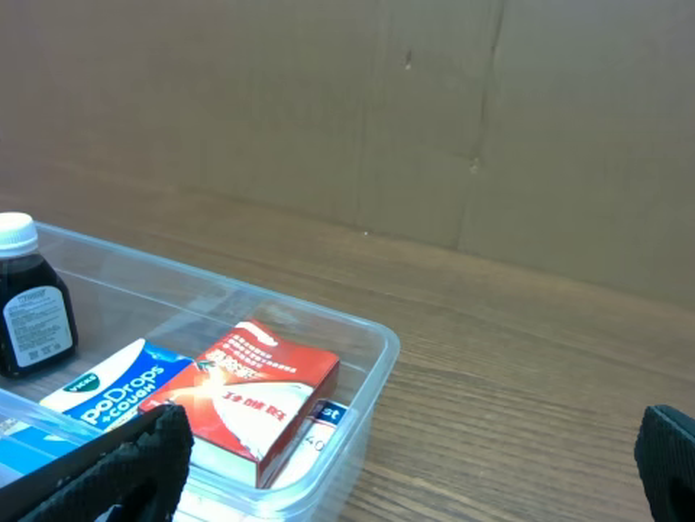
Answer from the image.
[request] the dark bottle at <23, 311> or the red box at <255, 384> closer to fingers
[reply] The red box.
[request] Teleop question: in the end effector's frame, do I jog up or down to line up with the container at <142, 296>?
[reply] Down.
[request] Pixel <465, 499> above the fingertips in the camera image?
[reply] No.
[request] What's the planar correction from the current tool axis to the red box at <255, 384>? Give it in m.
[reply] Left 0.084 m, down 0.098 m.
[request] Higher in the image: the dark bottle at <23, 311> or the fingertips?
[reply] The dark bottle at <23, 311>.
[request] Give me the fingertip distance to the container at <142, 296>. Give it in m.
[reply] Approximately 0.310 m.
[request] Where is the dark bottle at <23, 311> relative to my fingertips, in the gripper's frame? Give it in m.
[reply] Left 0.261 m, down 0.092 m, forward 0.198 m.
